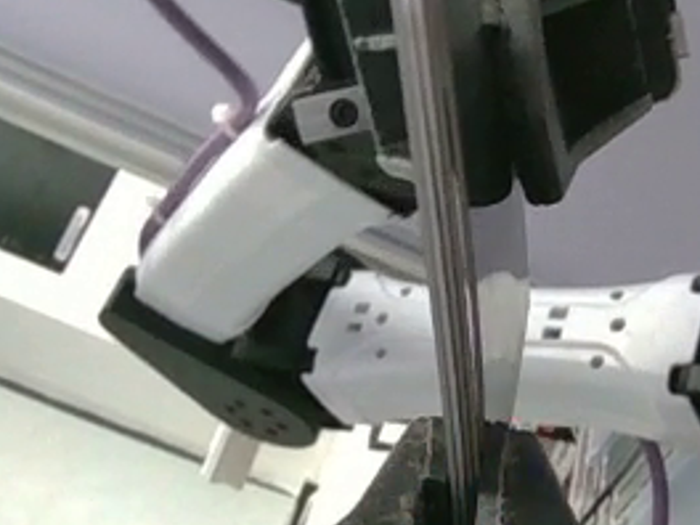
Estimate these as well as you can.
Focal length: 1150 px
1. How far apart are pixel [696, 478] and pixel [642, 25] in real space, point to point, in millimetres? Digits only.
690
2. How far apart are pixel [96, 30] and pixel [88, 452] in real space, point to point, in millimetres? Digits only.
2751
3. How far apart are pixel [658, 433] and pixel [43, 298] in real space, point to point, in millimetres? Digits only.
3152
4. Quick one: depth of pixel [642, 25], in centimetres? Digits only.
21.3
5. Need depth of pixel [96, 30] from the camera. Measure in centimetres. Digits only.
81.3
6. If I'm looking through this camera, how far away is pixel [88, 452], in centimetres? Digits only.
341.4
